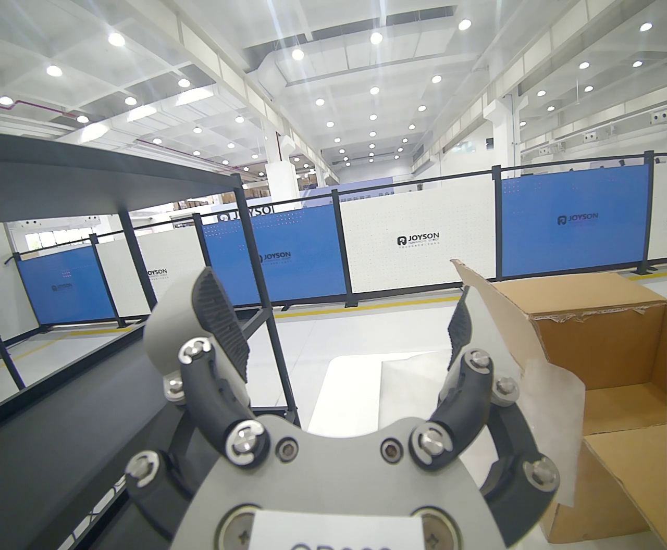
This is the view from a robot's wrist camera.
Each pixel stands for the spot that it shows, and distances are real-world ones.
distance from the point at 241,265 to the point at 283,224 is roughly 25.4 inches
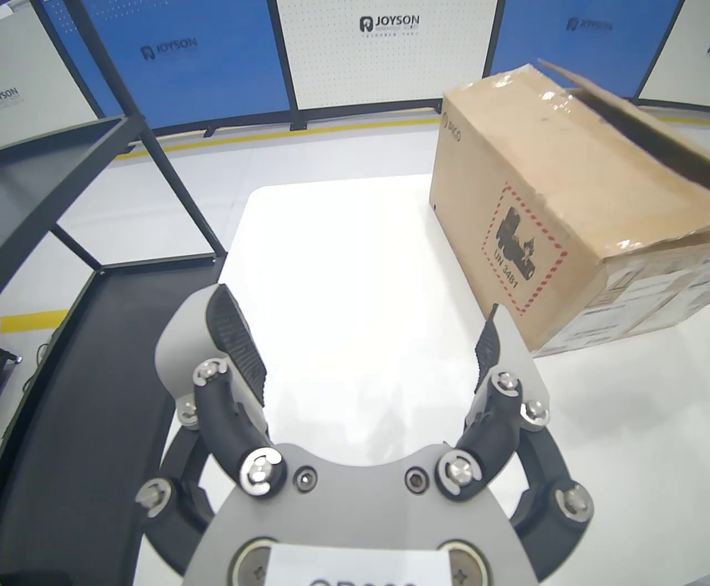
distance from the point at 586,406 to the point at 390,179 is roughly 17.7 inches
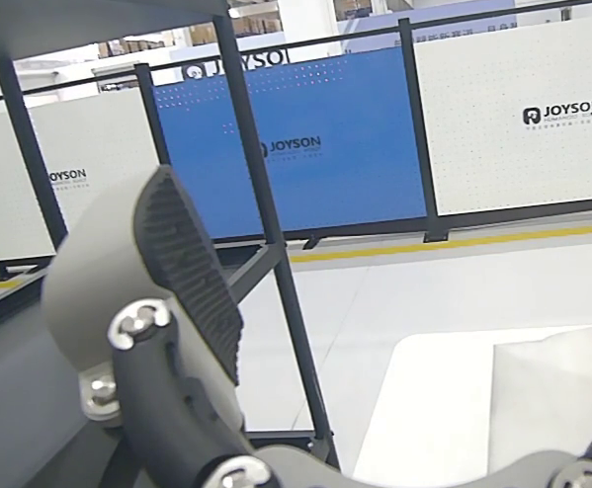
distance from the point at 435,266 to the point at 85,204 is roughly 83.8 inches
